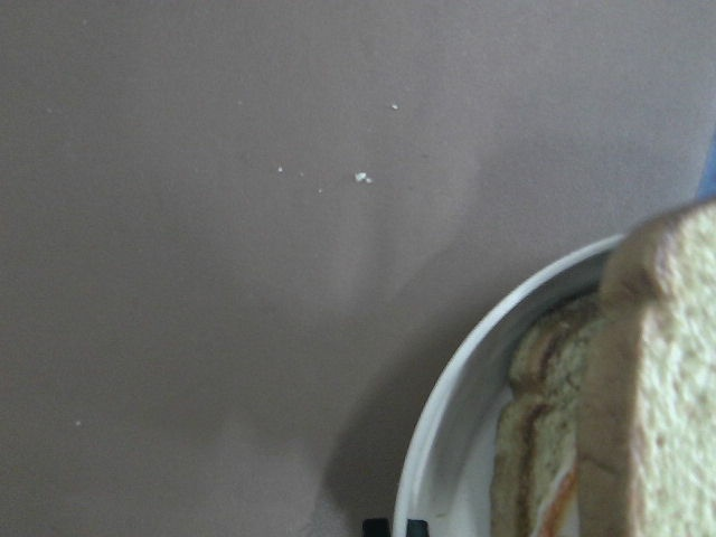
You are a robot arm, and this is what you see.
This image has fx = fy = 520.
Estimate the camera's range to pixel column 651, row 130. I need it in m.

Maybe 0.182 m.

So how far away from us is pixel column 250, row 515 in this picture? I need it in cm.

16.2 cm.

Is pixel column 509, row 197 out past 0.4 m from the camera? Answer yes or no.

No.

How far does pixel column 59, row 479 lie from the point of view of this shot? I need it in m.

About 0.151 m from the camera.

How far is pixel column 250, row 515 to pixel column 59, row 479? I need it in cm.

Roughly 5.6 cm in a straight line.

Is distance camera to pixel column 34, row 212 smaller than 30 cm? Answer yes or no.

Yes.

